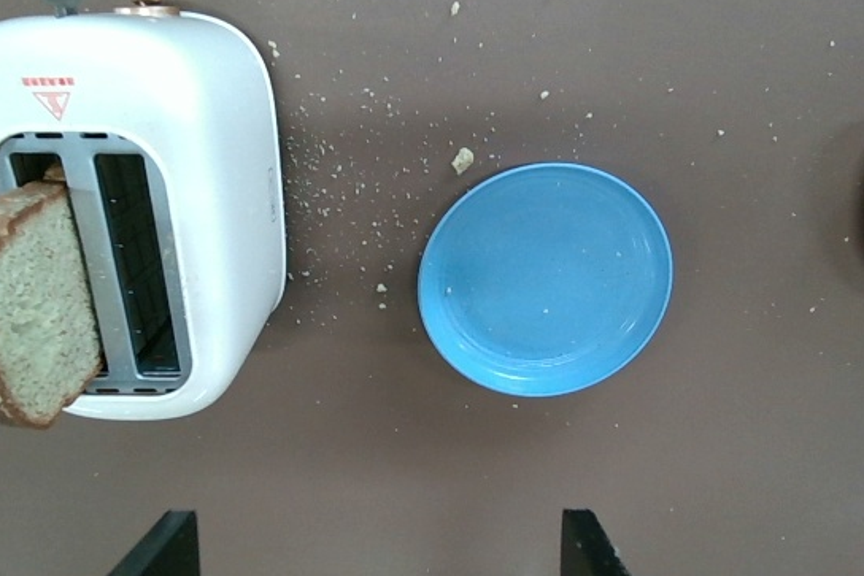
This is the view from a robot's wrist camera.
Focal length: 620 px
Which is the narrower of the two in the real world, the bread slice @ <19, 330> or the blue plate @ <548, 267>?
Answer: the bread slice
The blue plate @ <548, 267> is staying where it is; to get the bread slice there, must it go farther from the camera or closer to it?
Answer: farther
As seen in the frame, should the blue plate @ <548, 267> be carried up or down to reach the white toaster?
Answer: up
Is the bread slice located up or down from the white toaster, as seen in the picture?
Answer: down
In the photo, is the blue plate @ <548, 267> further right or further left than the bread slice?
Answer: right
